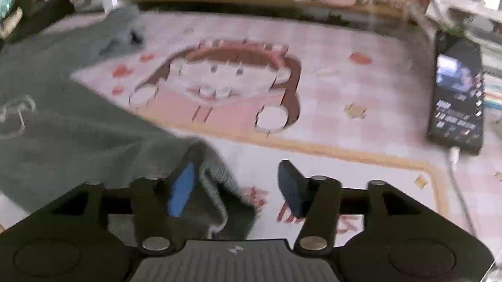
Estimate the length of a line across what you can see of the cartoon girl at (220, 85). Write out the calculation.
Real size: about 20.7 cm
Edges: (142, 82), (297, 88)
Size in pixels = sqrt((297 - 142)^2 + (88 - 82)^2) = 155 px
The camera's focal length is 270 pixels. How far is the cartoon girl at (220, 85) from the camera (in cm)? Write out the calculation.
Distance = focal length * real size / size in pixels = 270 * 20.7 / 155 = 36.1 cm
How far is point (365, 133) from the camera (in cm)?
25.9
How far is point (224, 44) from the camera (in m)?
0.438
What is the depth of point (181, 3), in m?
0.670
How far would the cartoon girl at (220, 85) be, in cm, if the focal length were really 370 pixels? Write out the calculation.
Distance = focal length * real size / size in pixels = 370 * 20.7 / 155 = 49.4 cm
